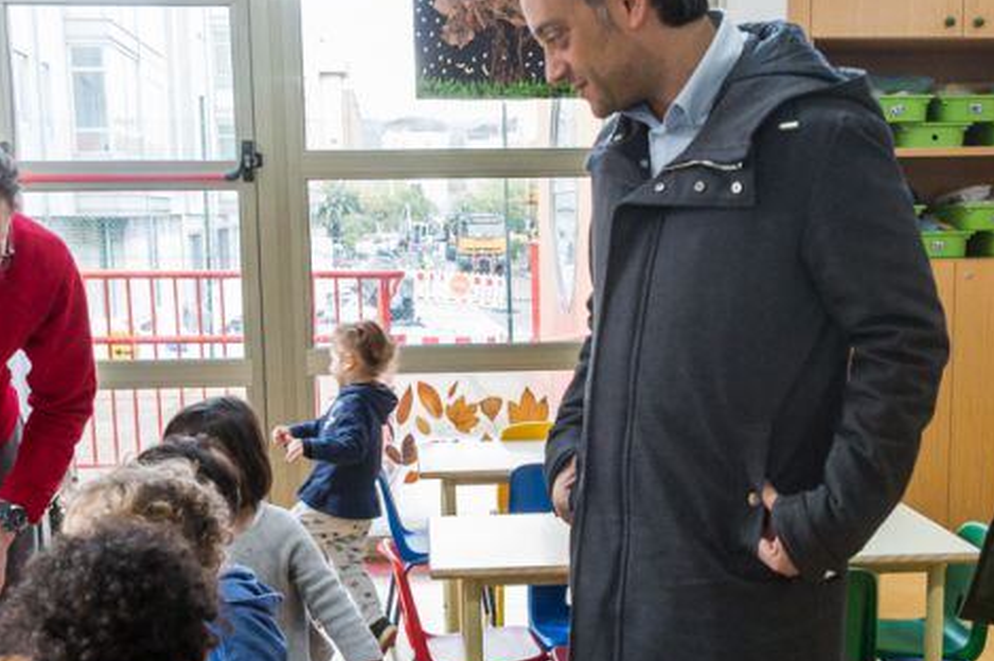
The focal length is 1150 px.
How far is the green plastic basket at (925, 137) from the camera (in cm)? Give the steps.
Edges: (893, 135), (966, 135)
Actual size ≈ 25.9 cm
Size in the image = 966 − 893 = 73 px
Distance = focal length × actual size ÷ size in the image = 1150 × 25.9 ÷ 73 = 408.0 cm
